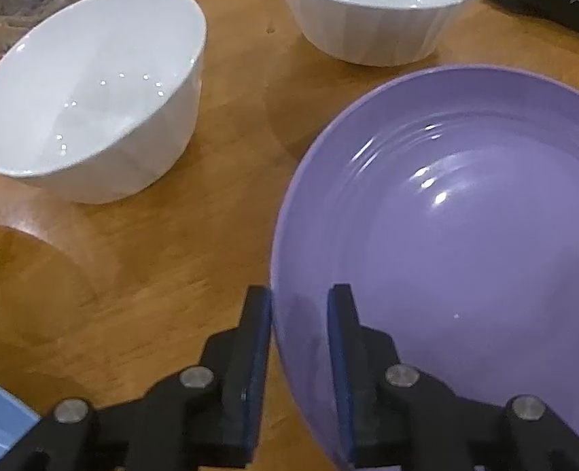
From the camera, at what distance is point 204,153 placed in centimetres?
20.2

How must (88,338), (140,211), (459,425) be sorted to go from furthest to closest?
(140,211)
(88,338)
(459,425)

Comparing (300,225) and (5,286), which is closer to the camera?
(300,225)

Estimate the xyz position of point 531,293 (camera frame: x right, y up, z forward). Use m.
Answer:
(0.099, -0.026, 0.150)

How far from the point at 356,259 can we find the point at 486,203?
0.213 feet

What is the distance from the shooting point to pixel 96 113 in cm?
20.3

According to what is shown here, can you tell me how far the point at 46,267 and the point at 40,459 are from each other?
0.15 metres

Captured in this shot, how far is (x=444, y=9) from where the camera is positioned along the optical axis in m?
0.15

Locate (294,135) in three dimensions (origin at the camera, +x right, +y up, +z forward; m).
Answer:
(0.002, 0.050, 0.203)

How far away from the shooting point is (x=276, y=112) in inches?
8.26

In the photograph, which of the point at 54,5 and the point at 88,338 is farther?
the point at 54,5

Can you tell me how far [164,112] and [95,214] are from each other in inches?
3.14

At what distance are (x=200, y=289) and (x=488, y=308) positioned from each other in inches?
4.64

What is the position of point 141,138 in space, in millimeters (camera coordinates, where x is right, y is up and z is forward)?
(-54, 34, 141)

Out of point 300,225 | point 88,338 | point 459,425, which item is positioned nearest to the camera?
point 459,425

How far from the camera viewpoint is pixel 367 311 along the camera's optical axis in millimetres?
150

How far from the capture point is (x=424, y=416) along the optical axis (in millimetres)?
68

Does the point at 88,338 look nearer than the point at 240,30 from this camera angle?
Yes

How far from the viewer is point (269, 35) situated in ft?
0.78

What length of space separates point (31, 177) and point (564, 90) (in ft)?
0.77

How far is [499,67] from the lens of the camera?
0.539ft

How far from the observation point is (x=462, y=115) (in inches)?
6.88

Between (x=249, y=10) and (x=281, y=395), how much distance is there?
237mm
